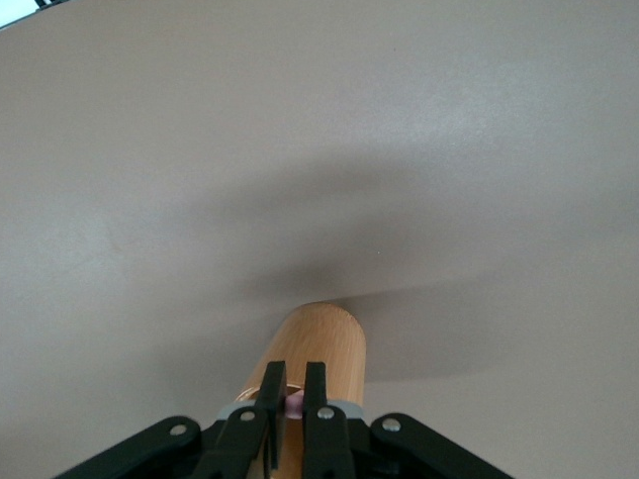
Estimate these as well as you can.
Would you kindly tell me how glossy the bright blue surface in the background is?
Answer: The background surface is actually a plain light grey rather than bright blue, and it has a soft sheen.
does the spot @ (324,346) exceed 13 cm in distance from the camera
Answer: yes
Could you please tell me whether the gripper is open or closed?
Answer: Nearly closed, with a small gap.
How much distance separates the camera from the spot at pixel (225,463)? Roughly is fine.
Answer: 9 cm
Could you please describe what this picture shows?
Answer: The black fingers of a gripper are at the bottom edge, with a rounded, light-brown wooden-looking cylinder and a bit of pink by the fingertips, against a plain light grey surface with soft shadows.
